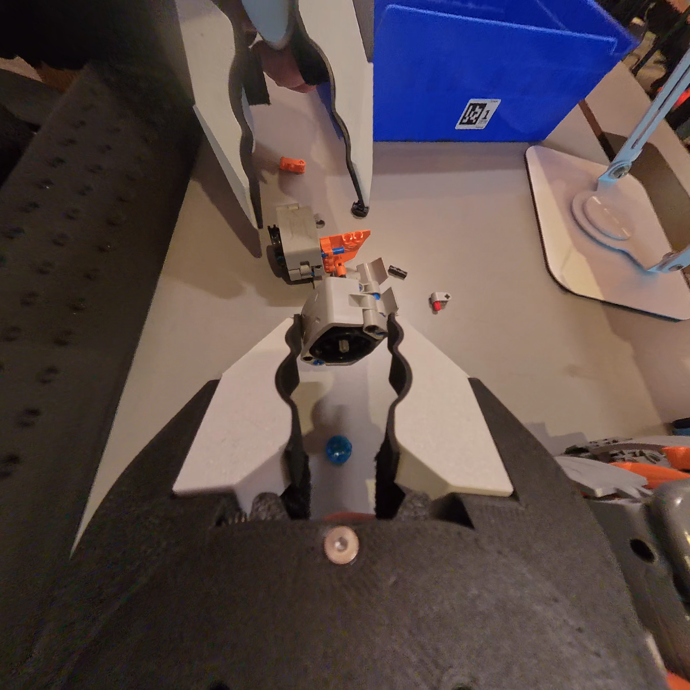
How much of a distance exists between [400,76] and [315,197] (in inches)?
5.03

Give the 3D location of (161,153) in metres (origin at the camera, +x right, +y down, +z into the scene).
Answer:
(-0.142, -0.148, 0.224)

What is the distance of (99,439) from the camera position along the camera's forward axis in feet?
0.50

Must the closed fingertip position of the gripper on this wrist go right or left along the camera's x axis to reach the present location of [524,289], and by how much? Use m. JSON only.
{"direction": "right", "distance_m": 0.165}

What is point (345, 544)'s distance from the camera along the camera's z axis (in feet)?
0.17

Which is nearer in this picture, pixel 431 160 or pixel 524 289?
pixel 524 289

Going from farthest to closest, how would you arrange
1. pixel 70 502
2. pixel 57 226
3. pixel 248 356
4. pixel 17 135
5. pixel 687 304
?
pixel 687 304 → pixel 17 135 → pixel 57 226 → pixel 70 502 → pixel 248 356

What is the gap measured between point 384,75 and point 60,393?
330mm

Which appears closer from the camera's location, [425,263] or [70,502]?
[70,502]

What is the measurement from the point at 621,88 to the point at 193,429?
0.82 m

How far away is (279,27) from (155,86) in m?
0.17

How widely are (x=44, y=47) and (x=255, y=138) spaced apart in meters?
0.18

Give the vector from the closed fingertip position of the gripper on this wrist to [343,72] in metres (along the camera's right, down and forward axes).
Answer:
(-0.001, -0.121, -0.008)

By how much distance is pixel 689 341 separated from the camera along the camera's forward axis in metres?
0.28

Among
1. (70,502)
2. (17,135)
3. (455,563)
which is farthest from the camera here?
(17,135)

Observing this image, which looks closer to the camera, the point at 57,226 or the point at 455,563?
the point at 455,563

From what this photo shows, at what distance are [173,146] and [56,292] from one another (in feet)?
0.49

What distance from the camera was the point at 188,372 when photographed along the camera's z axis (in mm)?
181

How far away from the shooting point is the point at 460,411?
0.265 feet

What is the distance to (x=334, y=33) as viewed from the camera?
0.453 feet

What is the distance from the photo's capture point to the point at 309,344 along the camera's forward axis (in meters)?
0.13

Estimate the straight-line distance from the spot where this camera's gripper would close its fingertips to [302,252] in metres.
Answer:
0.06

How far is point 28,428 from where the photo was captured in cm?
13.7

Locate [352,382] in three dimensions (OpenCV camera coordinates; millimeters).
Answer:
(5, 26, 200)

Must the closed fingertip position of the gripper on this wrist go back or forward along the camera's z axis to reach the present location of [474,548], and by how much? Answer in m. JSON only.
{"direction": "back", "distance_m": 0.103}

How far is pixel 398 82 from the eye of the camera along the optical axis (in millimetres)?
259

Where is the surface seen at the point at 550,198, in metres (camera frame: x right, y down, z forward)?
(0.231, -0.164, 0.325)
